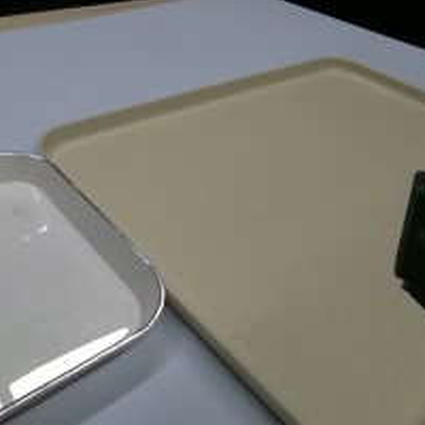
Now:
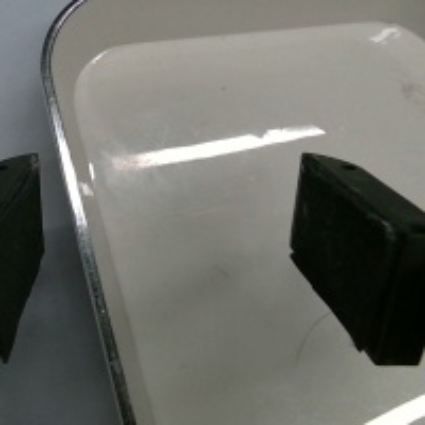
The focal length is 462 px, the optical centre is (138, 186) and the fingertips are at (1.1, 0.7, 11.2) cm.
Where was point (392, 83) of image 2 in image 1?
[6, 210]
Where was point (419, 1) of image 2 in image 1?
[17, 165]
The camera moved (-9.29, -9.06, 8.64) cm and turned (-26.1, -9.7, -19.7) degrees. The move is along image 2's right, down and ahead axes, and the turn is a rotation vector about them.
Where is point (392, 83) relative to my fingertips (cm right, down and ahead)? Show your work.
Match in image 1: (6, 210)
Lens distortion: small
Corrected for the turn = (6, 210) rotated by (26.1, 9.7, 19.7) degrees = (116, -42)
Shift in x = 116 - 392 = -276 px
Pixels from centre = 116 - 138 = -22 px
Depth = (focal length * move right - pixels from centre * move ahead) / shift = (462 * (-9.29) - (-22) * 8.64) / (-276) = (-4291.98 - (-190.08)) / (-276) = -4101.9 / (-276) = 14.9 cm
Right of the camera = (x - centre x) * depth / focal length = (392 - 138) * 14.9 / 462 = 8.2 cm
Down from the camera = (y - centre y) * depth / focal length = (83 - 186) * 14.9 / 462 = -3.3 cm
Offset = (right, down, depth) - fingertips = (8.2, -3.3, 14.9) - (1.1, 0.7, 11.2) = (7.1, -4.0, 3.7) cm
If I closed now, would that point be between the fingertips? no
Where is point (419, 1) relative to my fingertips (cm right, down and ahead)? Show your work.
Match in image 1: (17, 165)
Lens distortion: small
Corrected for the turn = (17, 165) rotated by (26.1, 9.7, 19.7) degrees = (141, -92)
Shift in x = 141 - 419 = -278 px
Pixels from centre = 141 - 138 = 3 px
Depth = (focal length * move right - pixels from centre * move ahead) / shift = (462 * (-9.29) - 3 * 8.64) / (-278) = (-4291.98 - 25.92) / (-278) = -4317.9 / (-278) = 15.5 cm
Right of the camera: about 9.6 cm
Down from the camera: about -6.3 cm
Offset = (right, down, depth) - fingertips = (9.6, -6.3, 15.5) - (1.1, 0.7, 11.2) = (8.5, -7.0, 4.3) cm
If I closed now, would that point be between the fingertips? no
